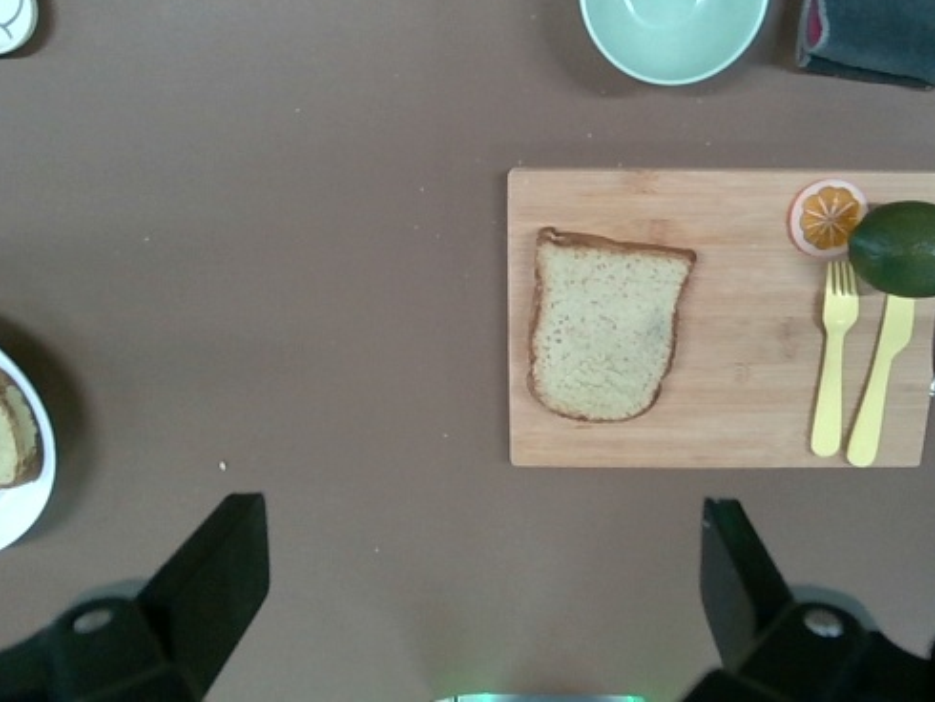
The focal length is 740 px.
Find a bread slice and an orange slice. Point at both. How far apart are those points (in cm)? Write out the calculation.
Bread slice: at (602, 340), depth ≈ 56.1 cm
Orange slice: at (827, 210), depth ≈ 53.3 cm
Gap in the image plane ≈ 18.8 cm
Depth gap = 56.1 - 53.3 = 2.8 cm
Total distance = sqrt(gap in the image plane^2 + depth gap^2) = sqrt(18.8^2 + 2.8^2) = 19.0 cm
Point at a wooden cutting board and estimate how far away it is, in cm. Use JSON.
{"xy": [733, 407], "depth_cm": 57.8}
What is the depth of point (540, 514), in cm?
61.4
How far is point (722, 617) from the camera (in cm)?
13.1
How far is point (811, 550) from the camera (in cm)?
61.7
